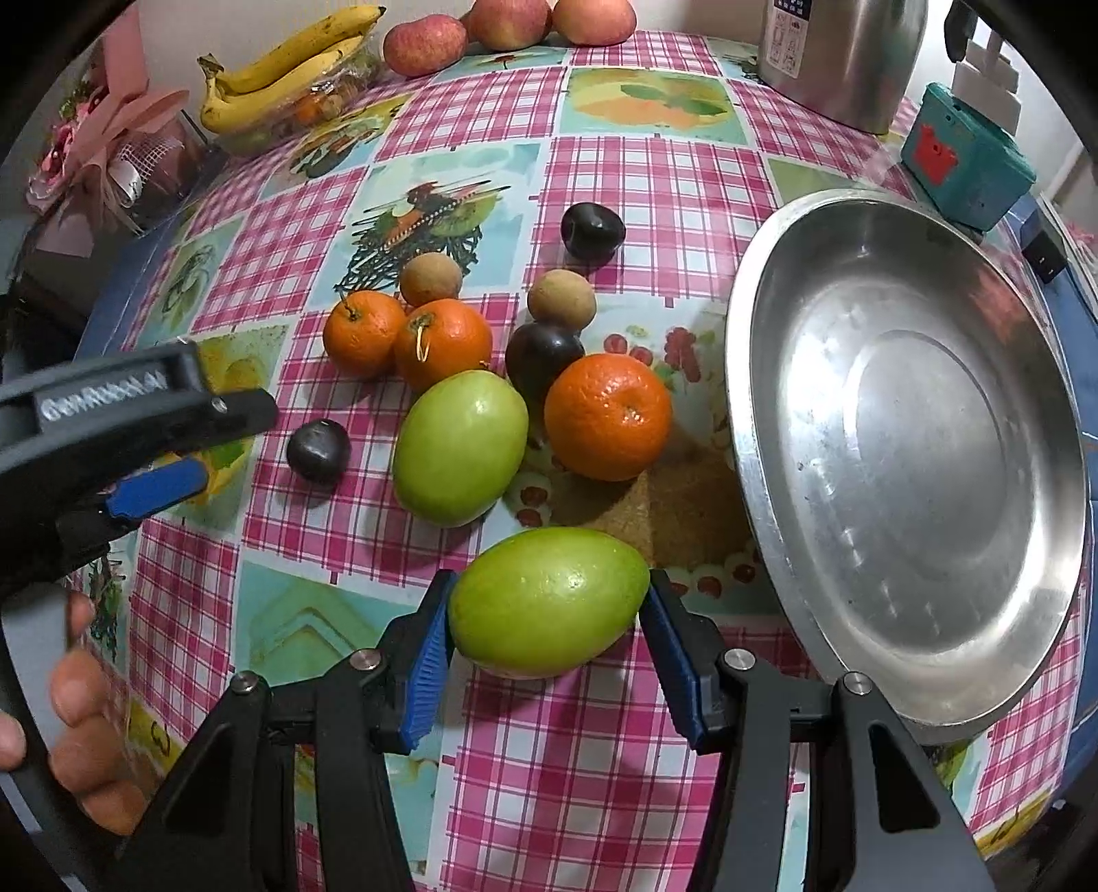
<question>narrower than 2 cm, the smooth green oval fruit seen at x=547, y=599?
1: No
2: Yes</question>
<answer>1</answer>
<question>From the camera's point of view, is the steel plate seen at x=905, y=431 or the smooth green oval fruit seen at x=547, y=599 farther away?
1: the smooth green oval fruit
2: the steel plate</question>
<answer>2</answer>
